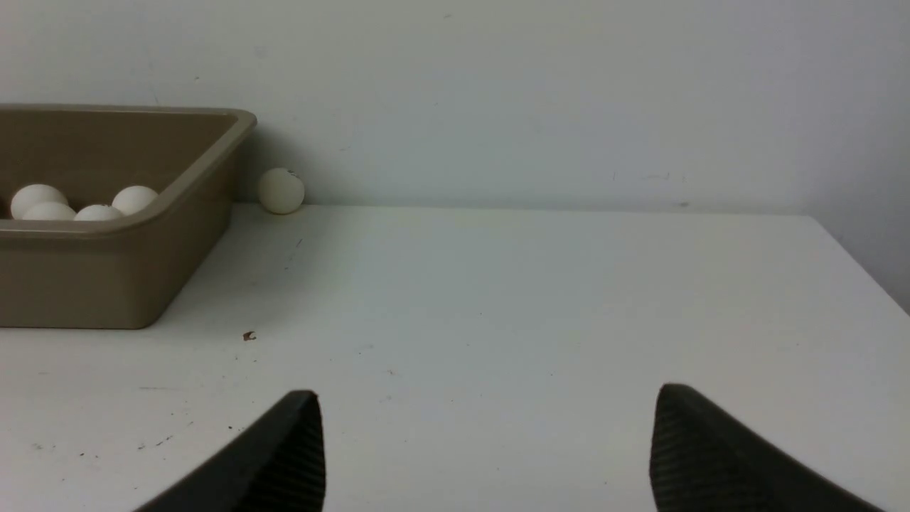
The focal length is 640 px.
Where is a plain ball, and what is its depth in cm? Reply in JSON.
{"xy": [279, 182], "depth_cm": 56.8}
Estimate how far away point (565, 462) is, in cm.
33.0
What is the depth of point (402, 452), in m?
0.336
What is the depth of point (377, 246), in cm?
53.3
